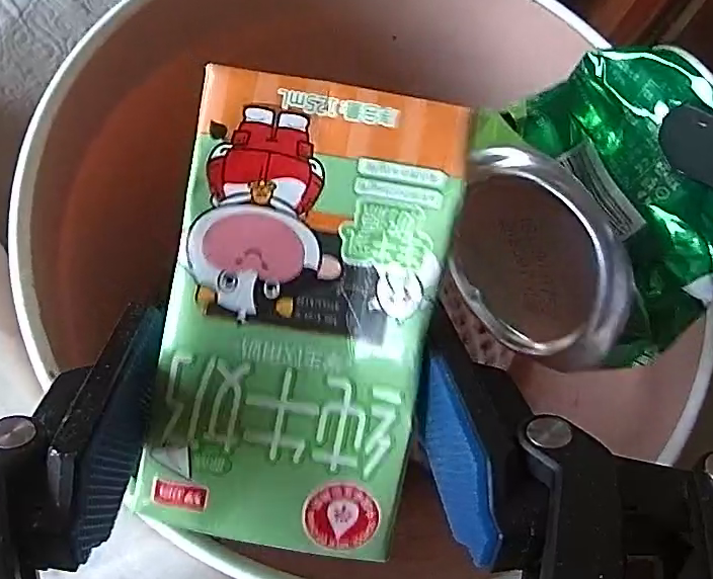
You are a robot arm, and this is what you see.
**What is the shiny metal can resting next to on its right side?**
a crumpled green wrapper

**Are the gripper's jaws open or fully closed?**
open, around the carton

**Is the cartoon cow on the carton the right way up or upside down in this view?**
The cartoon cow appears upside down.

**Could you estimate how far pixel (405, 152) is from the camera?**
The z-distance from the camera to pixel (405, 152) is 97 millimetres.

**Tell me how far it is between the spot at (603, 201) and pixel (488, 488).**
The actual distance between the spot at (603, 201) and pixel (488, 488) is close to 86 millimetres.

